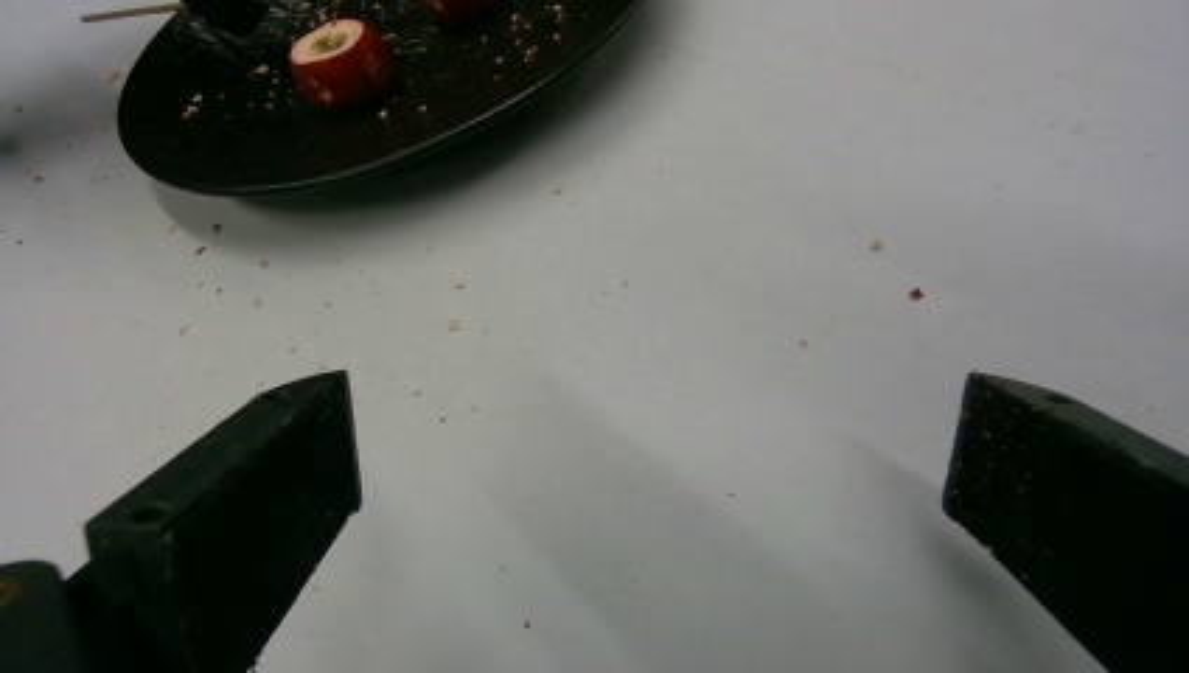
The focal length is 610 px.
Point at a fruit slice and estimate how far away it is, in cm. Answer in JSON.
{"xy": [340, 60], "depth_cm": 19.1}
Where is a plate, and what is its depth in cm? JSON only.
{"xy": [225, 133], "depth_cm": 20.6}
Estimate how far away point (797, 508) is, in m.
0.11
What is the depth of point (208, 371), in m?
0.17
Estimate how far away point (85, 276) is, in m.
0.20
